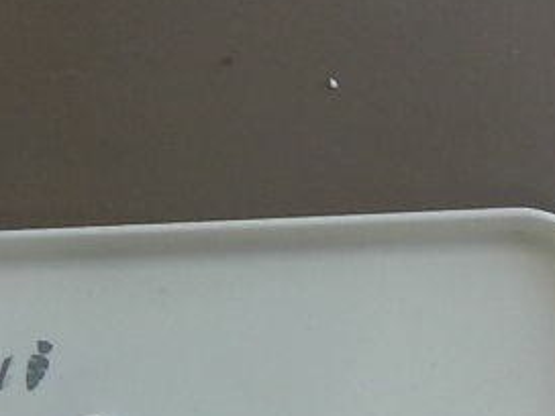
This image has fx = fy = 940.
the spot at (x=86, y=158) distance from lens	327 mm
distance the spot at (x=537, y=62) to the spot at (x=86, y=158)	158 mm
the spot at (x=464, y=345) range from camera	313 mm
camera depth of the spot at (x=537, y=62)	321 mm
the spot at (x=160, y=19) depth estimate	329 mm
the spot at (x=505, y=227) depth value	312 mm
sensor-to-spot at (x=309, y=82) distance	324 mm
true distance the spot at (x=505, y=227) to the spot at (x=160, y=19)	138 mm
